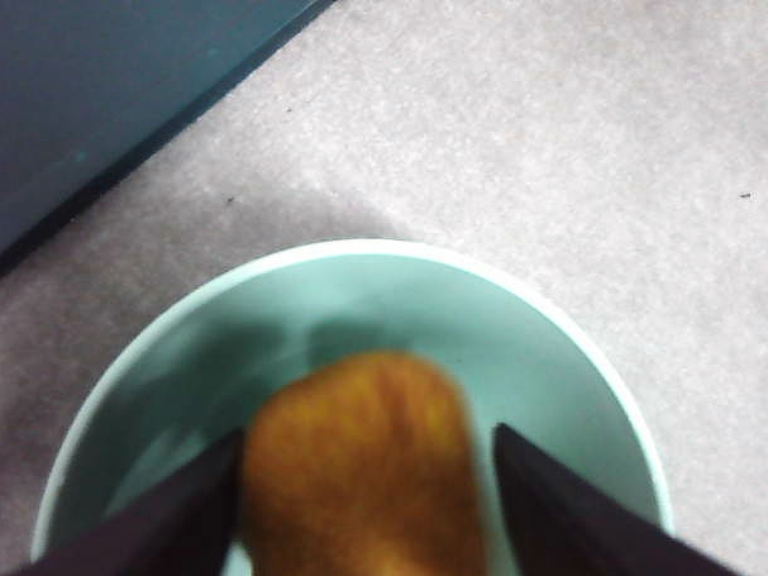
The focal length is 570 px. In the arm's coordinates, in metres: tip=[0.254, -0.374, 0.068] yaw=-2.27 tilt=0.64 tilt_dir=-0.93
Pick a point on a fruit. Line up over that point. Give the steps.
Fruit: at (363, 508)
Spot straight below the gripper: (377, 442)
Error right in the picture ≈ -0.006 m
Error up in the picture ≈ -0.012 m
Picture right, in the arm's axes = (cos(yaw), sin(yaw)) = (cos(-2.27), sin(-2.27)) = (-0.644, -0.765)
Picture up, in the arm's axes = (-sin(yaw), cos(yaw)) = (0.765, -0.644)
Move = error right × picture right + error up × picture up = -0.006 × (-0.644, -0.765) + (-0.012) × (0.765, -0.644) = (-0.005, 0.012) m
Target = tip + move = (0.254, -0.374) + (-0.005, 0.012) = (0.249, -0.362) m
Distance to move = √((-0.005)² + 0.012²) = 0.013 m
Lined up to begin with (within 0.02 m)? 0.013 < 0.02, so yes
